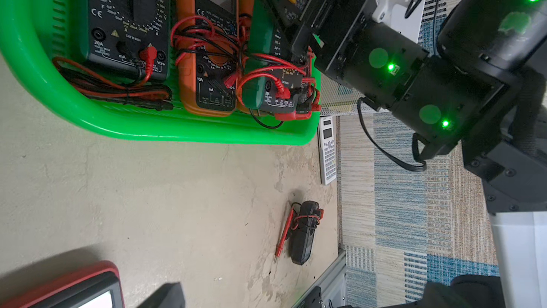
So the gripper's too far from the small black multimeter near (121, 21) — which way should it move in the image, up or down? -> up
In the frame, is the small black multimeter right or left of the jaws? -> left
